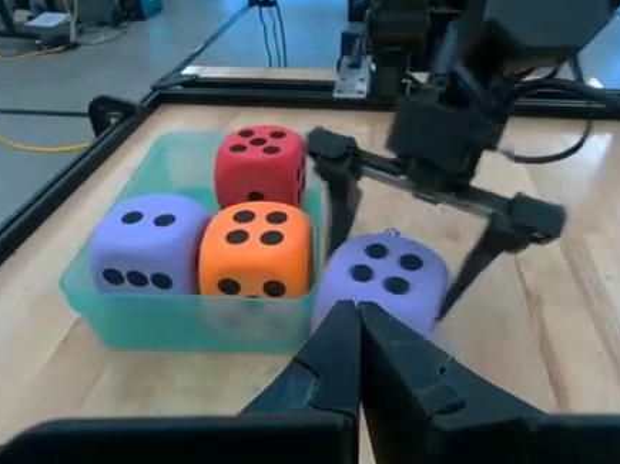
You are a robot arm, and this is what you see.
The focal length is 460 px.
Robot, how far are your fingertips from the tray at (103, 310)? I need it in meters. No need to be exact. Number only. 0.28
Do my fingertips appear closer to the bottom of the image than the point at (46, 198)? Yes.
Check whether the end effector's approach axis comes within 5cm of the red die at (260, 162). No.
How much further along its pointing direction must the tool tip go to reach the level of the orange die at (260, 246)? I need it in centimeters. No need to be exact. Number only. 20
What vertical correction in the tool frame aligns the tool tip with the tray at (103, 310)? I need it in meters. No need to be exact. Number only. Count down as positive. 0.11
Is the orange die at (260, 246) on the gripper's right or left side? left
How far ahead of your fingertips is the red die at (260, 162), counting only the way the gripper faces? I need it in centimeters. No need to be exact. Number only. 32
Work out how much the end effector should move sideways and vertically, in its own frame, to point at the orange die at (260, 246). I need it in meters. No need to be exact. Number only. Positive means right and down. (-0.05, 0.06)
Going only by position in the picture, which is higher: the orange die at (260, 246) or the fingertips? The orange die at (260, 246).
